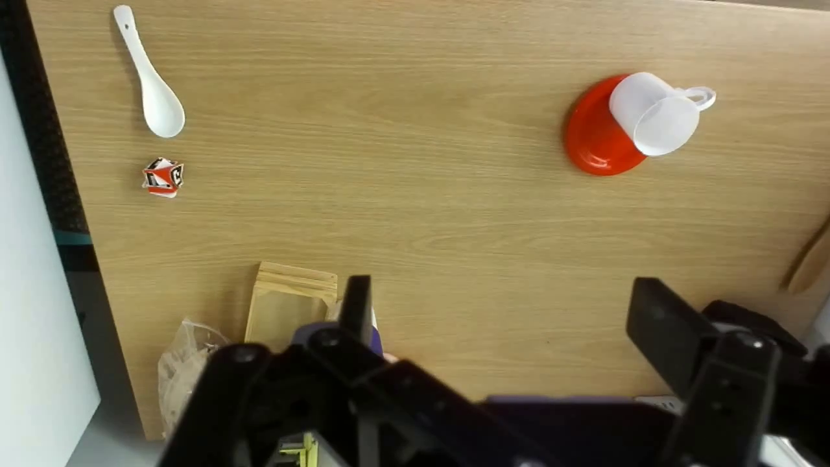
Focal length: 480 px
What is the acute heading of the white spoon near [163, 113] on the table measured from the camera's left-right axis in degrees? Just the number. 86
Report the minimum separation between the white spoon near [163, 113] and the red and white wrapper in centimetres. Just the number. 3.0
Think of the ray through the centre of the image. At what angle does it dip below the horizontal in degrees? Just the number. 60
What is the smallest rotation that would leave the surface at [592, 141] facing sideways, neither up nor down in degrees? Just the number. 89
